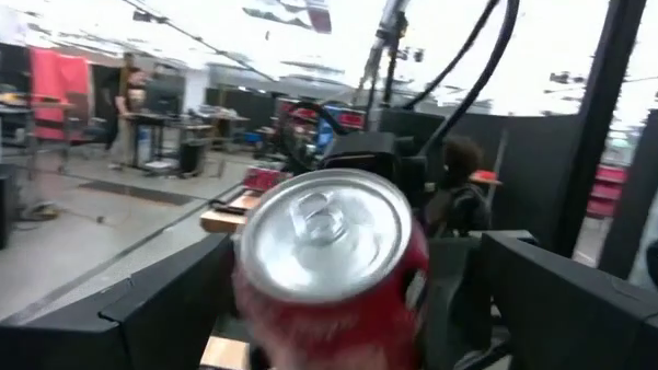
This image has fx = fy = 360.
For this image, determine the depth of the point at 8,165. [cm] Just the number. 290.3
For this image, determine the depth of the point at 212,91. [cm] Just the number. 542.5
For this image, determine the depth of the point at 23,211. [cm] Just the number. 332.0
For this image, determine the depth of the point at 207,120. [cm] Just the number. 550.1
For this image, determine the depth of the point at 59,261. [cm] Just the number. 265.9
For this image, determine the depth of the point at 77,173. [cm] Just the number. 486.3
